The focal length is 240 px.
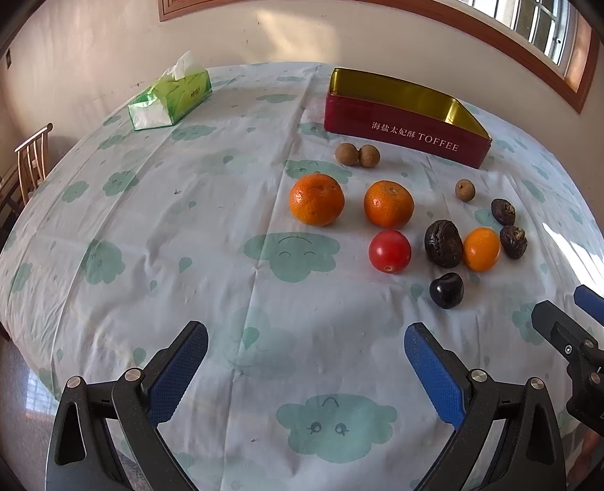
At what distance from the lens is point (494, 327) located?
14.1cm

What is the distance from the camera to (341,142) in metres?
0.269

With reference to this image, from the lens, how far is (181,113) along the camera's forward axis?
1.004ft

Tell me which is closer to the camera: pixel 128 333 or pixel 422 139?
pixel 128 333

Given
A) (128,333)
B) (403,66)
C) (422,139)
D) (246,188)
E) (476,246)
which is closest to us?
(128,333)

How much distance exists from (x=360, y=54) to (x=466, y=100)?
36.4 centimetres

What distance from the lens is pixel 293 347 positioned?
0.452 ft

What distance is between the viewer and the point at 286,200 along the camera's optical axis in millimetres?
207

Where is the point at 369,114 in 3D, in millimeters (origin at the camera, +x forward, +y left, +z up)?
(251, -79, 157)

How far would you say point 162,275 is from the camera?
0.162 metres

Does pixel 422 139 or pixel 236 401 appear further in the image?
pixel 422 139

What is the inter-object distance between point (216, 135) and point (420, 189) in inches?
9.87

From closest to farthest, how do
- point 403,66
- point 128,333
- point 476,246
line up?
point 128,333
point 476,246
point 403,66

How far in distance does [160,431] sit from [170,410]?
0.245 feet

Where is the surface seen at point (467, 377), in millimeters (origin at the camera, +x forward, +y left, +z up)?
(61, -58, -46)

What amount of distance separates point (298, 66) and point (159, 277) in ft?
1.843

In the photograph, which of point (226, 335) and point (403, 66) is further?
point (403, 66)

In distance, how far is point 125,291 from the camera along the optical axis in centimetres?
15.2

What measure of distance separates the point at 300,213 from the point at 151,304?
13.0cm

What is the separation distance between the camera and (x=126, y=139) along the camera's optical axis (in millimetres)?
294

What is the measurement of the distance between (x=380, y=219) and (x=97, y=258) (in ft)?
0.835

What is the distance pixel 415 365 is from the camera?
94 mm

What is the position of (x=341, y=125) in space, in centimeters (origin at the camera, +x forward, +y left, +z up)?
(27.0, -4.9, 14.8)
